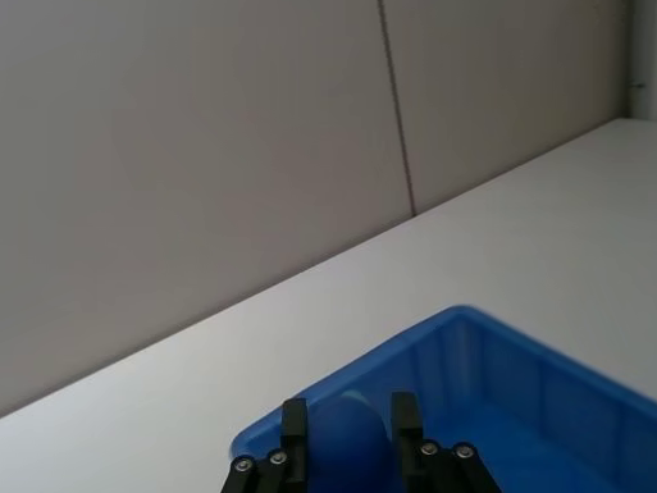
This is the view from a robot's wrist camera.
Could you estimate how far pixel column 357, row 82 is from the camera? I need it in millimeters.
Roughly 540 millimeters.
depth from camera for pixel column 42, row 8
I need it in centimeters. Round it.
Looks like 38 centimeters.
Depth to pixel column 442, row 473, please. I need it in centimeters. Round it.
Depth: 15 centimeters.
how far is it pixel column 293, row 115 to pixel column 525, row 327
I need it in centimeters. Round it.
Roughly 30 centimeters in a straight line.
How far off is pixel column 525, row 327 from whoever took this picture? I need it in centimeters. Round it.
It's roughly 41 centimeters from the lens.
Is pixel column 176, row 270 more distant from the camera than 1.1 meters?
No.
